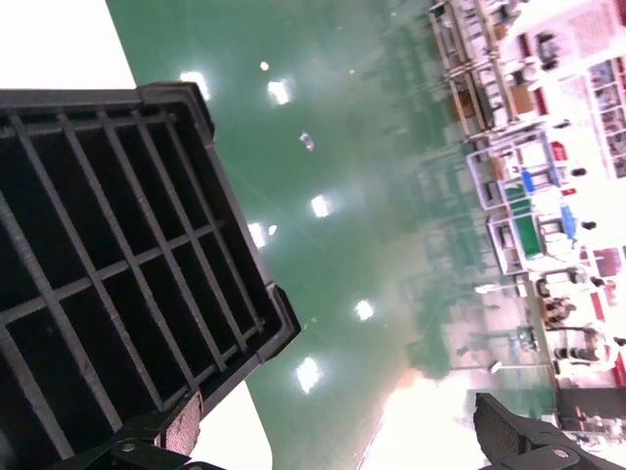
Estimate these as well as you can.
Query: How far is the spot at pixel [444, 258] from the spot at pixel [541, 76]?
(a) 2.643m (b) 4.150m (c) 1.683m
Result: (b)
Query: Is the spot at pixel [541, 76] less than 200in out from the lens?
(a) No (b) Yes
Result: (a)
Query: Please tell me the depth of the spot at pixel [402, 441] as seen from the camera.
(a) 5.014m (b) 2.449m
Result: (b)
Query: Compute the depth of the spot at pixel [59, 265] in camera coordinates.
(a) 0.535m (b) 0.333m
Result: (b)
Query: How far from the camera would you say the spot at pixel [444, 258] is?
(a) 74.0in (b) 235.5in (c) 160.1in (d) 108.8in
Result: (c)
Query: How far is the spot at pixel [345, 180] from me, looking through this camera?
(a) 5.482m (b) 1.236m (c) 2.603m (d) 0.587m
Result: (c)
